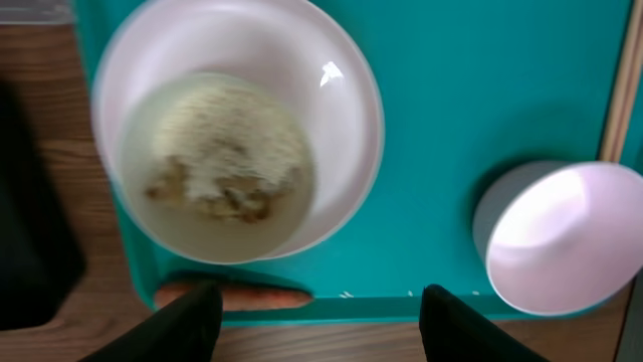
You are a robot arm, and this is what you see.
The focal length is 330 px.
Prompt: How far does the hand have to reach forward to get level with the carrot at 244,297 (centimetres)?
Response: Still 12.6 cm.

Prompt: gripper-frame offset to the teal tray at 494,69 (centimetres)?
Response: Shift 12.2 cm right, 4.2 cm up and 17.1 cm forward.

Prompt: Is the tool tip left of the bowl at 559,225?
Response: yep

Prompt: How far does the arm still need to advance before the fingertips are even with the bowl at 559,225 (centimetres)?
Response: The bowl at 559,225 is 15.2 cm ahead.

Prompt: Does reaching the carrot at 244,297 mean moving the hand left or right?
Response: Pretty sure it's left.

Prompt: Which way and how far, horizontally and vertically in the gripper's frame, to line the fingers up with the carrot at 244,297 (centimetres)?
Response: In gripper coordinates, pointing the fingers straight at the carrot at 244,297 calls for a shift of 6.3 cm left and 12.8 cm down.

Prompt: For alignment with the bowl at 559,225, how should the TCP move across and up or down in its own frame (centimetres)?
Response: To line the gripper up with the bowl at 559,225 in its own frame, it should move 19.4 cm right and 7.6 cm down.

